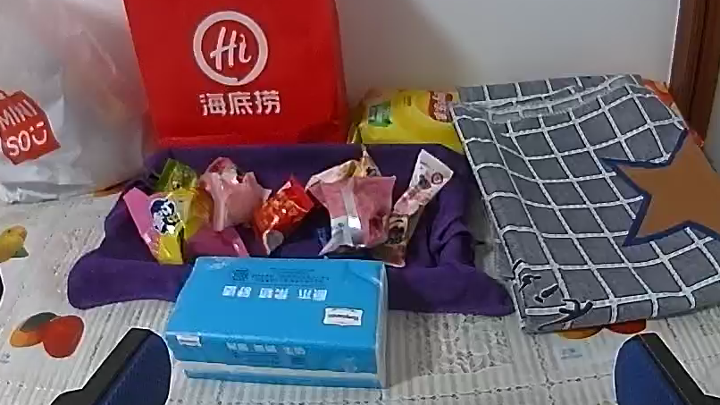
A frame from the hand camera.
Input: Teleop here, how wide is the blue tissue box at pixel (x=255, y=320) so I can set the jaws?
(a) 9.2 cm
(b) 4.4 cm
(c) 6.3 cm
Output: a
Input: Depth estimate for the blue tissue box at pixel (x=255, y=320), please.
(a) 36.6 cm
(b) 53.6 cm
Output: a
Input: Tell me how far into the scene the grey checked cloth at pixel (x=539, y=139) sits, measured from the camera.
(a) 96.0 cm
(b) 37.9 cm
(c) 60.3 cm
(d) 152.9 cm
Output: c
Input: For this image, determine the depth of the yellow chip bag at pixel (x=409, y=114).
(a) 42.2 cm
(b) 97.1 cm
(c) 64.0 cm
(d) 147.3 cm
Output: c
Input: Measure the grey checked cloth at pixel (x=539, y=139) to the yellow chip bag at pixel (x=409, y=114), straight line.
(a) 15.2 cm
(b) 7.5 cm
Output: a
